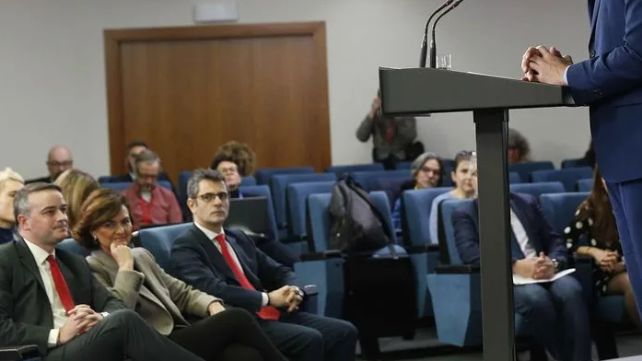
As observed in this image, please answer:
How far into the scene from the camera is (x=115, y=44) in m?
9.76

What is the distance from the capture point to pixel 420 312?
5.43 meters

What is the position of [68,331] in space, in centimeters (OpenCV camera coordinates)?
(-75, 45, 334)

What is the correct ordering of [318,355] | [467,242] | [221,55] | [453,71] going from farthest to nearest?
1. [221,55]
2. [467,242]
3. [318,355]
4. [453,71]

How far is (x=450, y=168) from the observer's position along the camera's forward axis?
8.75 m

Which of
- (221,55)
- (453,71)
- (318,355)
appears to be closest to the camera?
(453,71)

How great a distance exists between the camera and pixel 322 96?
1006 cm

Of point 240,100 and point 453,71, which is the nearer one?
point 453,71

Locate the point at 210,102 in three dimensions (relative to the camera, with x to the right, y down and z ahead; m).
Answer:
(-0.99, -0.70, 10.03)

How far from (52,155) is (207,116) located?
1.84 metres

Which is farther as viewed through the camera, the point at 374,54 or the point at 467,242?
the point at 374,54

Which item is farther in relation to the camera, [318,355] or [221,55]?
[221,55]

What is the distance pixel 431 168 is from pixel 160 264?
293cm

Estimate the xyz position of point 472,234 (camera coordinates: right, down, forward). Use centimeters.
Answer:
(66, 24, 491)

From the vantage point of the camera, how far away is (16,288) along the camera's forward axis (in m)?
3.39

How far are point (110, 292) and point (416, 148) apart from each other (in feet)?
21.2

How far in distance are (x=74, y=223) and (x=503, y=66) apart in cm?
676

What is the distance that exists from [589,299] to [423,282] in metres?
0.88

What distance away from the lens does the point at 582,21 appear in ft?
32.9

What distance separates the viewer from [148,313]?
12.6 feet

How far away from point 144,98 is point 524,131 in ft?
11.2

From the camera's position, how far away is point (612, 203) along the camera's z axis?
2112 mm

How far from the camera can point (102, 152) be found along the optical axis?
975 centimetres
